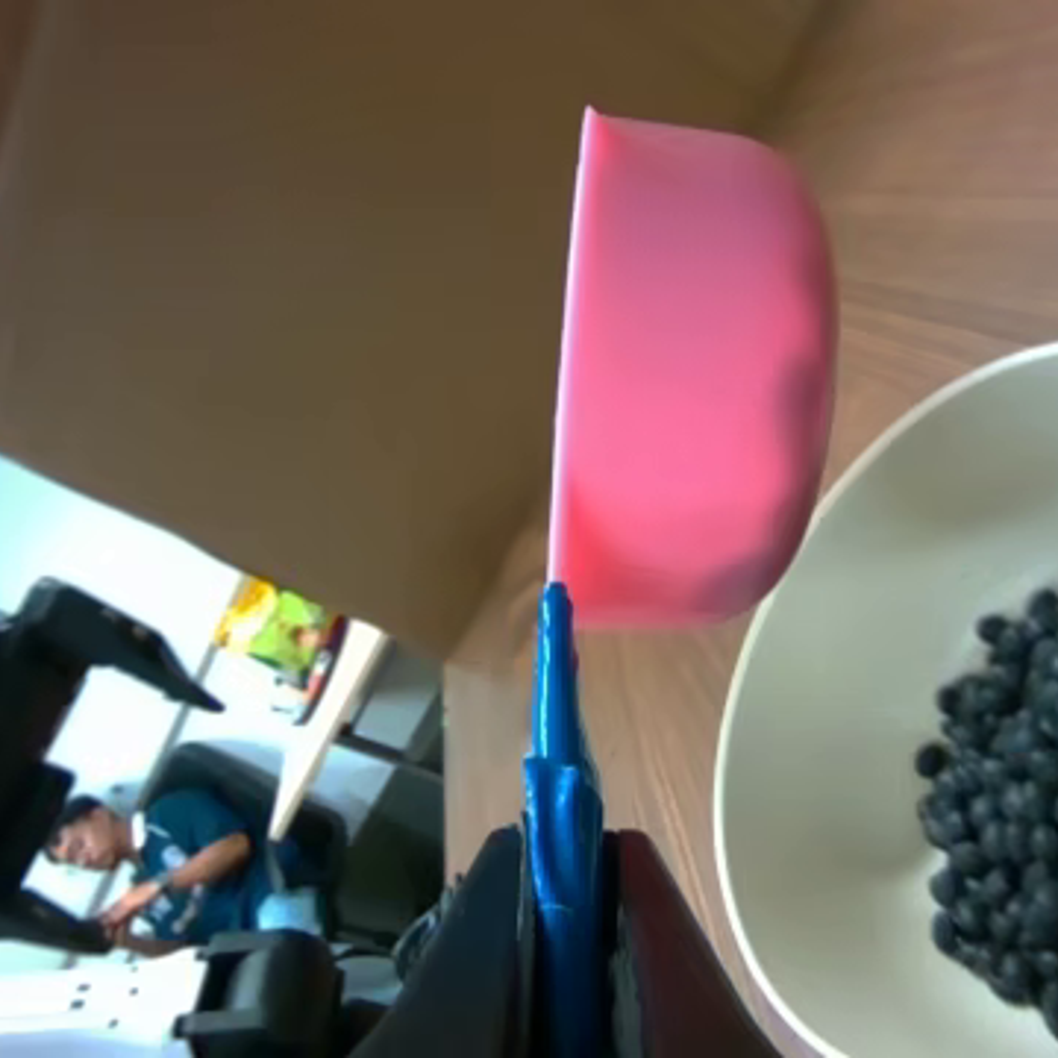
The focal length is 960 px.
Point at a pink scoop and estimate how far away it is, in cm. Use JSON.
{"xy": [697, 283], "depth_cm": 12.8}
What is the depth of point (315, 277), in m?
0.887
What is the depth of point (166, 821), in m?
2.573
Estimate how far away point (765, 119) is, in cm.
83.3
